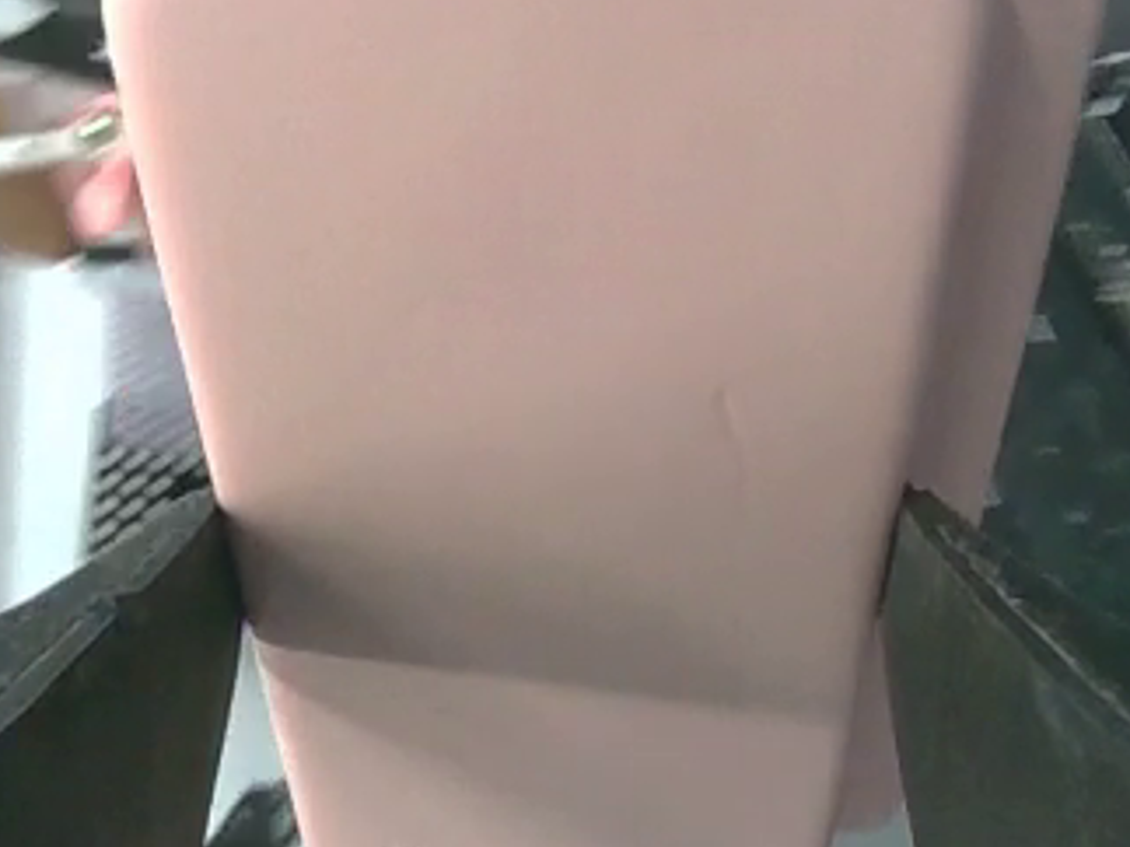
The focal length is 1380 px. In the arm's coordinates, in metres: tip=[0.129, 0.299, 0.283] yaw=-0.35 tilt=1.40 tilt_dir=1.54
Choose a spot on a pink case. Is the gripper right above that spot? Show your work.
Pink case: pixel (551, 99)
Where the gripper would land: (565, 525)
Error right in the picture ~ 0.045 m
Error up in the picture ~ 0.023 m
Picture right, in the arm's axes = (cos(yaw), sin(yaw)) = (cos(-0.35), sin(-0.35)) = (0.939, -0.343)
Picture up, in the arm's axes = (-sin(yaw), cos(yaw)) = (0.343, 0.939)
Move = error right * picture right + error up * picture up = 0.045 * (0.939, -0.343) + 0.023 * (0.343, 0.939) = (0.050, 0.006) m
New position = tip + move = (0.129, 0.299) + (0.050, 0.006) = (0.179, 0.305) m
Distance to move = sqrt(0.050**2 + 0.006**2) = 0.050 m
Lined up (within 0.02 m)? 0.050 >= 0.02, so no
